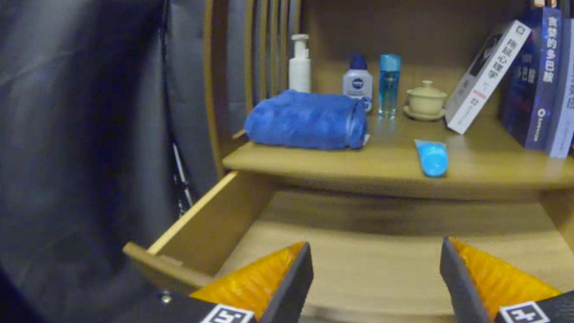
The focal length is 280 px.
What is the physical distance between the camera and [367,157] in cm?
36.0

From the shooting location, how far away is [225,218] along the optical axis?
1.161ft

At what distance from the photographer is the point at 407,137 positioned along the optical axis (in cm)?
42.1

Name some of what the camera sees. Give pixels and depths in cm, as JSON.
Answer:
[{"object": "wooden drawer", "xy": [214, 222], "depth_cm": 33.1}, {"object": "white pump bottle", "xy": [299, 65], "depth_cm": 53.6}, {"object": "rolled blue towel", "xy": [307, 121], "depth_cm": 37.9}, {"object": "lidded cream cup", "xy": [426, 100], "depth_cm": 47.7}, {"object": "countertop", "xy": [390, 167], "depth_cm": 32.5}, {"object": "small white bottle", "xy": [357, 79], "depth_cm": 53.8}]

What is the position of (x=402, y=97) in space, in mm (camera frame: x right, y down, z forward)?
(255, -166, 580)

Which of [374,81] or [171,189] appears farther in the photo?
[171,189]

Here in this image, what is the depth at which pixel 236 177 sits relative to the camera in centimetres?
37.9

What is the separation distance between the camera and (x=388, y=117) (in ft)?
1.764

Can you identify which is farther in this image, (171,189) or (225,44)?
(171,189)

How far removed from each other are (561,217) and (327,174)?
370 mm

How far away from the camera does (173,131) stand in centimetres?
77.1

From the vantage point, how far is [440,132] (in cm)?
43.2

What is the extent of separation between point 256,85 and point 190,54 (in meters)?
0.375

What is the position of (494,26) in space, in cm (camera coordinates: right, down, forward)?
(43.8, -35.3, 43.2)

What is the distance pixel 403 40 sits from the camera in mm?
528

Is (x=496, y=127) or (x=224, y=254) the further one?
(x=496, y=127)

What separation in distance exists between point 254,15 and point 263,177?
0.960 ft

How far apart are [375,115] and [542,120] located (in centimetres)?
33.3
